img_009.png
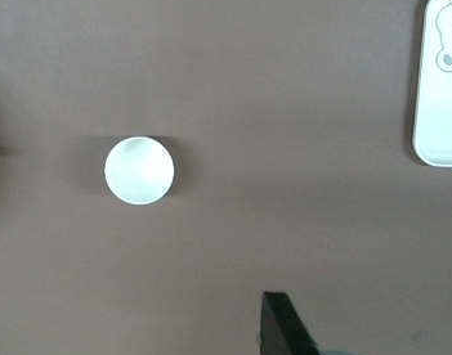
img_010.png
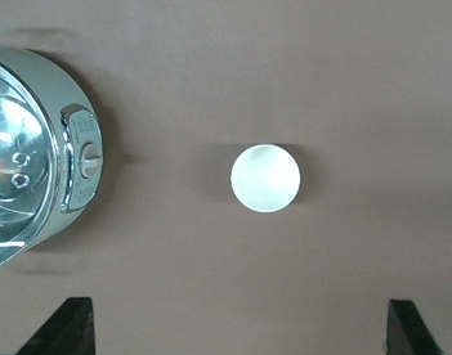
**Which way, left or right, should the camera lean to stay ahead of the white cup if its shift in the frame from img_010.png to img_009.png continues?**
left

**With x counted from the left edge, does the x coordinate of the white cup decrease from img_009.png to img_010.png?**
no

